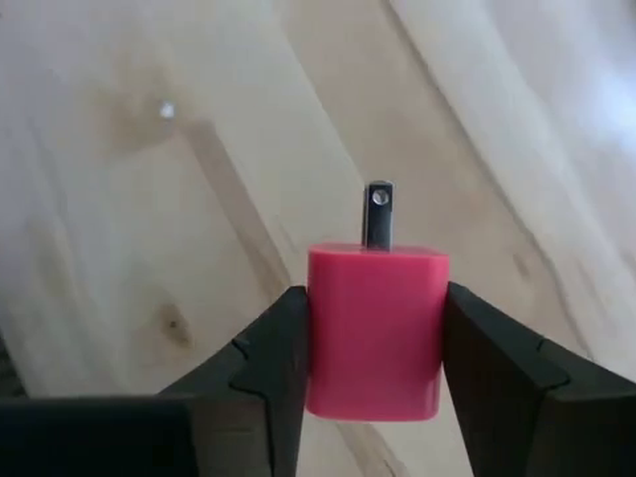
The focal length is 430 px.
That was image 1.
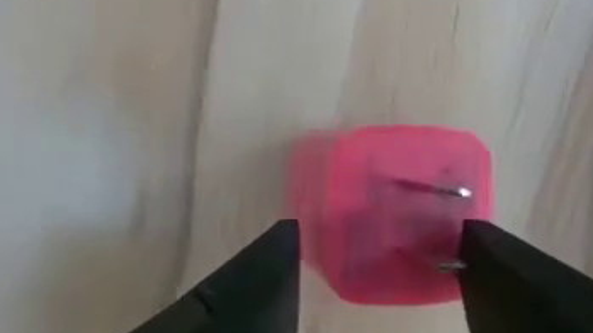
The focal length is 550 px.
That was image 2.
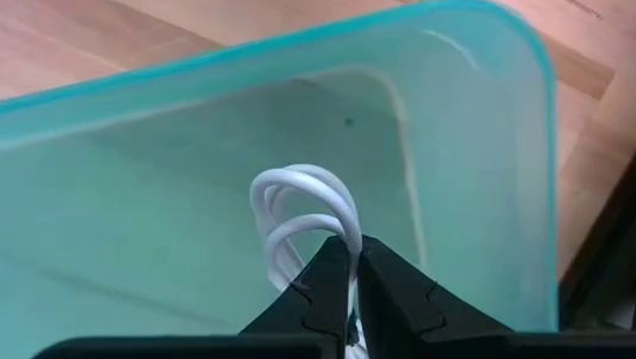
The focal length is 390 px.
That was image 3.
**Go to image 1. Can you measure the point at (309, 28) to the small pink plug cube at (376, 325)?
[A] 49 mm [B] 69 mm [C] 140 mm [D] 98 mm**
[C] 140 mm

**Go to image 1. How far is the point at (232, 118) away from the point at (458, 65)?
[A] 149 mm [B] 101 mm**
[B] 101 mm

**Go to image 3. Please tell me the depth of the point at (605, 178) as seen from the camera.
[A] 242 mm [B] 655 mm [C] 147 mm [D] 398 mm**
[C] 147 mm

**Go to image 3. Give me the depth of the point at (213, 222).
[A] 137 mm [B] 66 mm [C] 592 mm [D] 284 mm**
[A] 137 mm

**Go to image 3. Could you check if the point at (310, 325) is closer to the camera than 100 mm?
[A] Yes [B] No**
[A] Yes

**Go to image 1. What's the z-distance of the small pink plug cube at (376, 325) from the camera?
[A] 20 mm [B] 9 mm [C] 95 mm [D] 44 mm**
[C] 95 mm

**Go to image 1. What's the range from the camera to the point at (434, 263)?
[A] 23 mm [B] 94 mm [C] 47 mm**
[B] 94 mm

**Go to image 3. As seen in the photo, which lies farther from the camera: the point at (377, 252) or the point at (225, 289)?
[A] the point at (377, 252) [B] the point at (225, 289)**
[B] the point at (225, 289)

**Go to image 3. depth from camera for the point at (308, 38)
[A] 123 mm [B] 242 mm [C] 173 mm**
[A] 123 mm

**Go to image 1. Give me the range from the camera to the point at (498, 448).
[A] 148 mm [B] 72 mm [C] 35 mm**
[B] 72 mm

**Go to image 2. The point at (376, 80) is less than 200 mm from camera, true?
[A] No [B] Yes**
[B] Yes

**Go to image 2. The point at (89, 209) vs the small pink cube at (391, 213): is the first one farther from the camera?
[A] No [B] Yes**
[B] Yes

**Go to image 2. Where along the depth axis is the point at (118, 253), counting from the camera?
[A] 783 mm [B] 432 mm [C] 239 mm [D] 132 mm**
[D] 132 mm

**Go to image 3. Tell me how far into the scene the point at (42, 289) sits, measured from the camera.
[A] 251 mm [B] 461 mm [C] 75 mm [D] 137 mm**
[D] 137 mm

